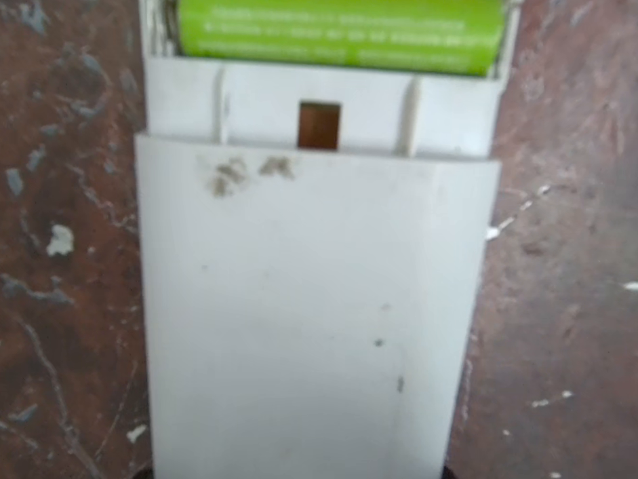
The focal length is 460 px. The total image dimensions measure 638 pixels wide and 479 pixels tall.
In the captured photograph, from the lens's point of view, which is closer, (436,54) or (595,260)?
(436,54)

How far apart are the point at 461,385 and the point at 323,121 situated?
6.0 cm

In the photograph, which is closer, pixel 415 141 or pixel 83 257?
pixel 415 141

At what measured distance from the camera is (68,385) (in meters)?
0.095

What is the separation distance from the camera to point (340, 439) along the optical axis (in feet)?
0.253

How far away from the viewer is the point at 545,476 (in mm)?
102

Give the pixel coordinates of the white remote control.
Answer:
(312, 323)

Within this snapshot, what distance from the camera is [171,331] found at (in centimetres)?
7.1

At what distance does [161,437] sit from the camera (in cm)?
8.0

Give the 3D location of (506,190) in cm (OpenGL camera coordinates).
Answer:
(3.3, 0.8, -8.3)

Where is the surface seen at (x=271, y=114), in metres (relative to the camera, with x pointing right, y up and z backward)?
(-0.007, 0.016, -0.063)

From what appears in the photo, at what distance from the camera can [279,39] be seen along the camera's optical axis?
61 mm

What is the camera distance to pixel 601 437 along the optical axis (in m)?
0.099

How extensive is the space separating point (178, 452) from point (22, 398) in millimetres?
43

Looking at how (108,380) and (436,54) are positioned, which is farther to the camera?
(108,380)

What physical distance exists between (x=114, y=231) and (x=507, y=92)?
0.074 metres

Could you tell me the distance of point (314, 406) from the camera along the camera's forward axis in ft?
0.246

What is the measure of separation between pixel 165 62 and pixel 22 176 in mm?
42
